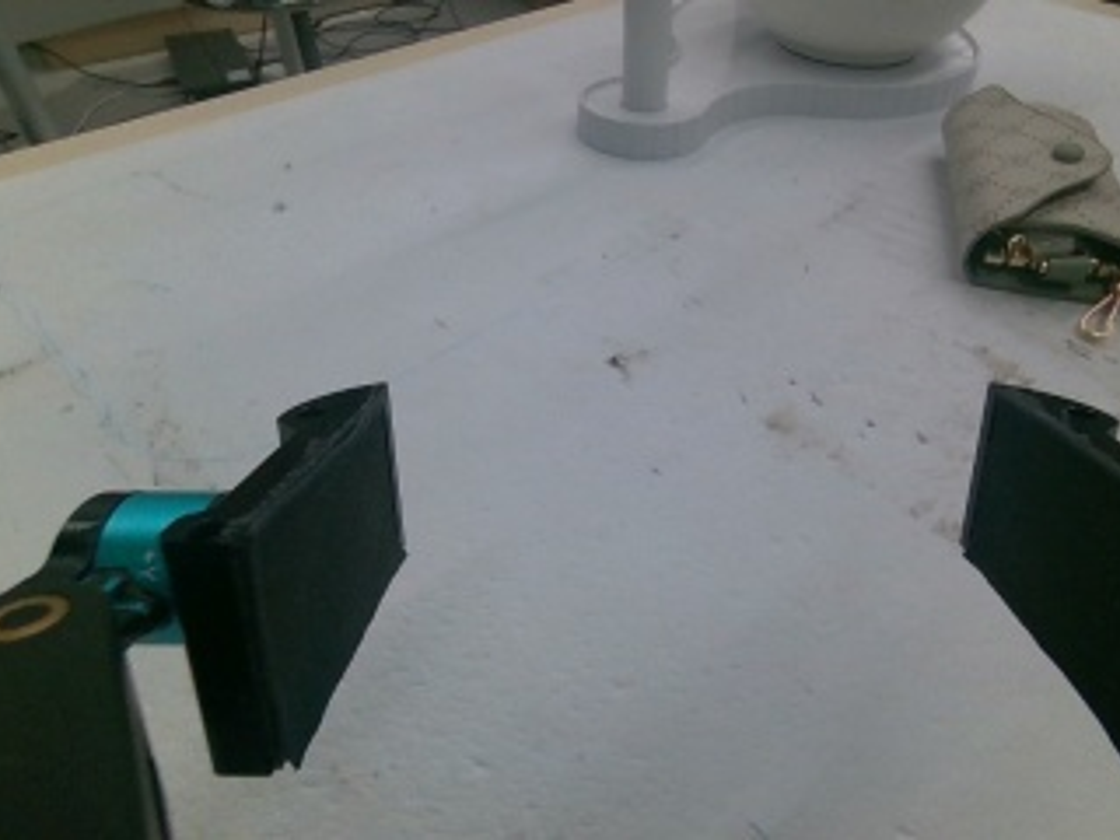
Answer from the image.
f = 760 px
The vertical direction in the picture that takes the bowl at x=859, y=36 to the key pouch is down.
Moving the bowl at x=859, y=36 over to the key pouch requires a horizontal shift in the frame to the right.
